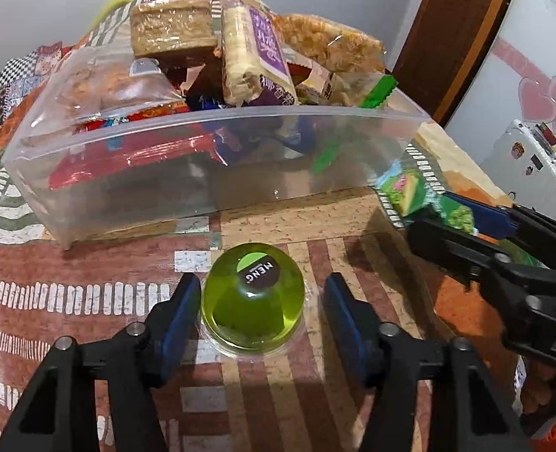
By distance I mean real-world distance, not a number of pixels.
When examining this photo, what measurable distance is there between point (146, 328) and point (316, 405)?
0.079 metres

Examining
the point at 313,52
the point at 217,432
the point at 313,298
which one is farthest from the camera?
the point at 313,52

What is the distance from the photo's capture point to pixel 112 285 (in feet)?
0.385

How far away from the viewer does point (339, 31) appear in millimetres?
132

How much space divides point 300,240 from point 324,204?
37mm

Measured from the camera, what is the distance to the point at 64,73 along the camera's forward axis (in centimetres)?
11.5

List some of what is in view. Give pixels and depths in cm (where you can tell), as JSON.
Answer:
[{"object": "white appliance", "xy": [531, 176]}, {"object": "green jelly cup", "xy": [253, 303], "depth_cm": 9.6}, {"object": "wooden door", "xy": [463, 23]}, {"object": "clear plastic bin", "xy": [195, 159]}]

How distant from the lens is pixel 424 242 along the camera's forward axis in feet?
0.351

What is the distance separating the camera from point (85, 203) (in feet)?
0.355

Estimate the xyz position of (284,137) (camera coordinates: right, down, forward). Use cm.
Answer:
(0.3, -4.4, 12.5)

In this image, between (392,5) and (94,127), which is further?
(392,5)

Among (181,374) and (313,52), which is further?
(313,52)

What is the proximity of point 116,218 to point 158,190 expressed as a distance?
3.4 centimetres

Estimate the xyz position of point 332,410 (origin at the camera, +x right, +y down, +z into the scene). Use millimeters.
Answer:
(25, 82, 93)

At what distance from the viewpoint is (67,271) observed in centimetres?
11.5

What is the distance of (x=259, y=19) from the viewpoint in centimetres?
13.8

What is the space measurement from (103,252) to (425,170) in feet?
0.910

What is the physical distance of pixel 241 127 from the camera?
4.34 inches
